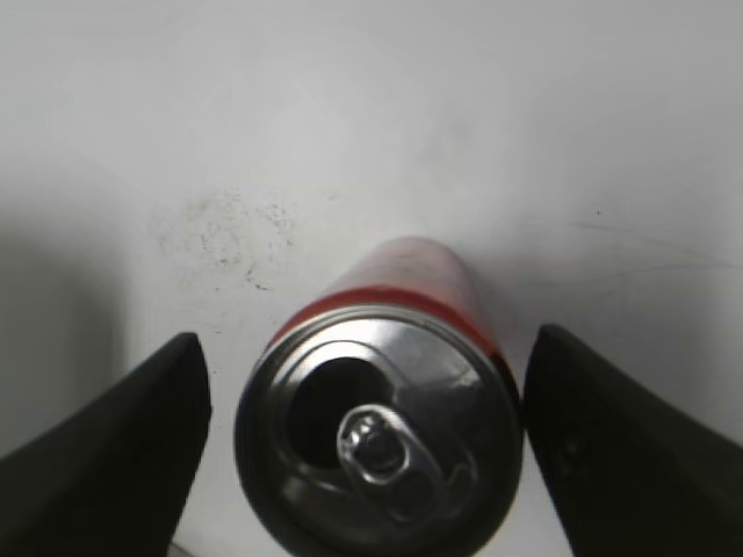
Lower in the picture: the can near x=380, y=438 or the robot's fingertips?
The can near x=380, y=438.

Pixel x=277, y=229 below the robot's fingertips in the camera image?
No.

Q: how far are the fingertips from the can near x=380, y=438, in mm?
14 millimetres.

